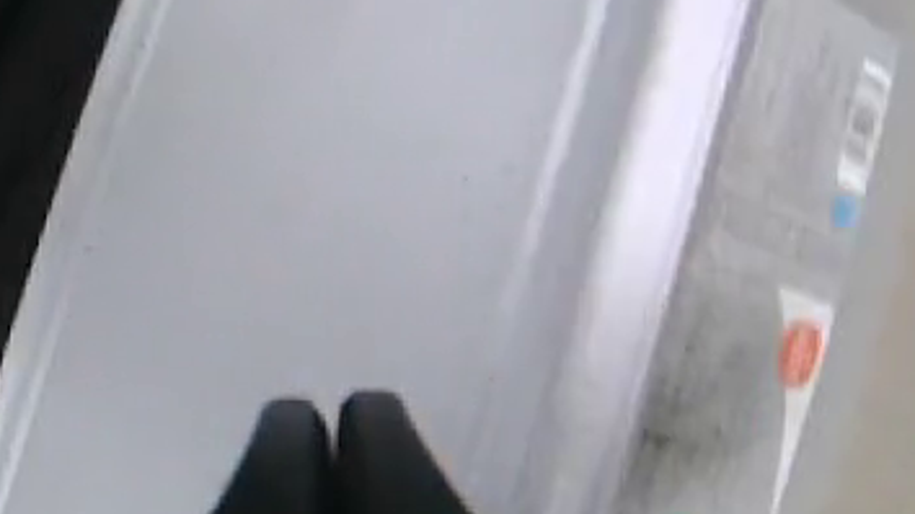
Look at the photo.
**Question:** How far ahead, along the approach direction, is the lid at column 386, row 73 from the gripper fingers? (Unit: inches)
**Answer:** 2.7 in

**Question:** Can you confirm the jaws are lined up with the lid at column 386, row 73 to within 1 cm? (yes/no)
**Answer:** no

